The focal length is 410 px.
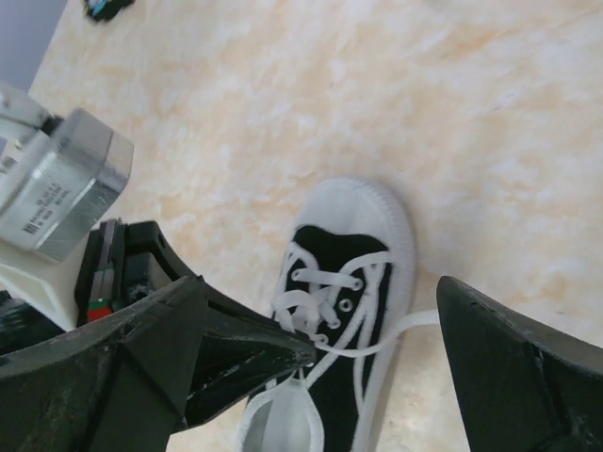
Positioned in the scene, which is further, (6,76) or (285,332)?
(6,76)

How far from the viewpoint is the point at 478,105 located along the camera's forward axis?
312 millimetres

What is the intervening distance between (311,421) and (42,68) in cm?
60.4

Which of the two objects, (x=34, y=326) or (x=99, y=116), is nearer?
(x=34, y=326)

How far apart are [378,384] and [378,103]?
229 millimetres

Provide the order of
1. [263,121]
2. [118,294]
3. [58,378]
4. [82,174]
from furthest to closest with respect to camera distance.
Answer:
[263,121] → [118,294] → [82,174] → [58,378]

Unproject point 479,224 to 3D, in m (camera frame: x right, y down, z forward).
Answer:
(0.131, -0.001, 0.292)

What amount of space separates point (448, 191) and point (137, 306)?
0.256 m

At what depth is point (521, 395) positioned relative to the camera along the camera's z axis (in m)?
0.081

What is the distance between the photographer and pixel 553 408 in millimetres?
69

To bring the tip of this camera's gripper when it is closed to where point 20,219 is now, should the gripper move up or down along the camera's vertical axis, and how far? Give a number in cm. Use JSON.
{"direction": "up", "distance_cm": 2.3}

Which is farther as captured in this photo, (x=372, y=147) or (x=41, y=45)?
(x=41, y=45)

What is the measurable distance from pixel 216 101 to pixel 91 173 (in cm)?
32.3

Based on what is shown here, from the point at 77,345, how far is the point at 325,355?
0.640 ft

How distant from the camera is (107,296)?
0.158m

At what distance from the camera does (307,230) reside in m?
0.307

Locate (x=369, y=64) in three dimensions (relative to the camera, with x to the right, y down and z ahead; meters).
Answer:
(0.062, -0.145, 0.363)

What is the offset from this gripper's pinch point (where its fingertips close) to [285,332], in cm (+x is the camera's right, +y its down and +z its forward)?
(-1.5, 3.8, 8.0)

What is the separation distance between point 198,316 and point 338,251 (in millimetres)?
162

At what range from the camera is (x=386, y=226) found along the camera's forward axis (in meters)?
0.284

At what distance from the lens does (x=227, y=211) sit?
1.296 feet

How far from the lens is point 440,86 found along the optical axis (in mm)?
330

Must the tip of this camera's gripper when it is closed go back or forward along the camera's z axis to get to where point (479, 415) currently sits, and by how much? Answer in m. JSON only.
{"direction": "back", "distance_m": 0.044}

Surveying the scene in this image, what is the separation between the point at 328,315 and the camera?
277 mm

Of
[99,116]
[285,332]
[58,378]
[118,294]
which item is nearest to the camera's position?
[58,378]

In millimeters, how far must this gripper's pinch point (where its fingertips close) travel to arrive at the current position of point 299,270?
144

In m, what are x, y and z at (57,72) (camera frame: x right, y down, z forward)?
(-0.330, -0.207, 0.570)
